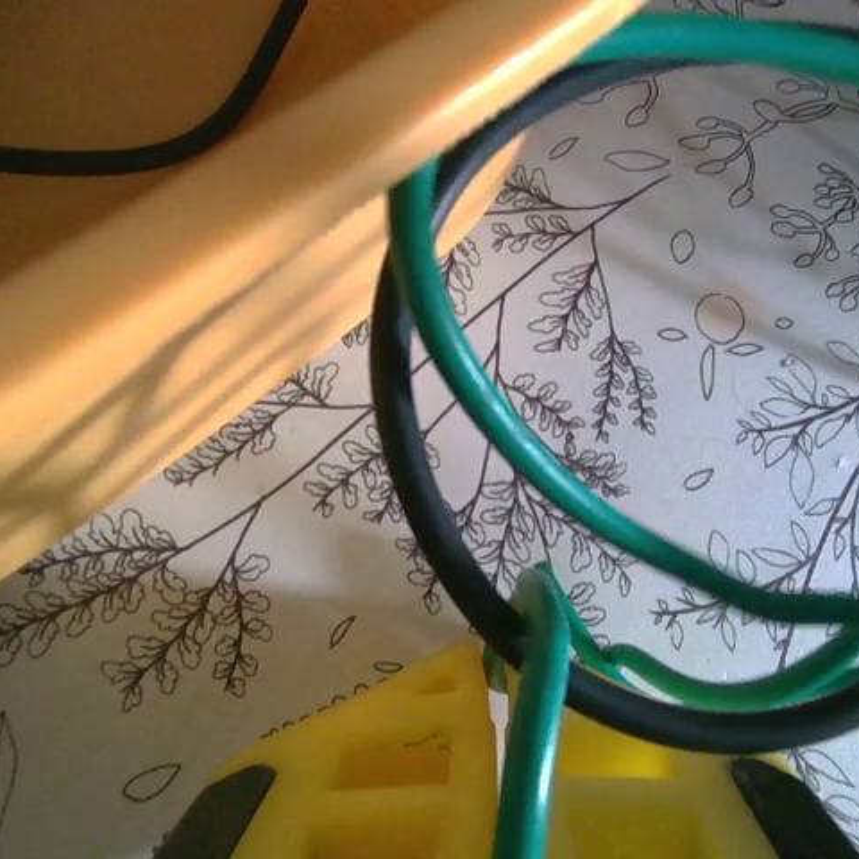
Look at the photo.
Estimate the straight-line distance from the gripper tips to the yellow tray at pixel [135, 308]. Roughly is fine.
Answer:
0.07 m.
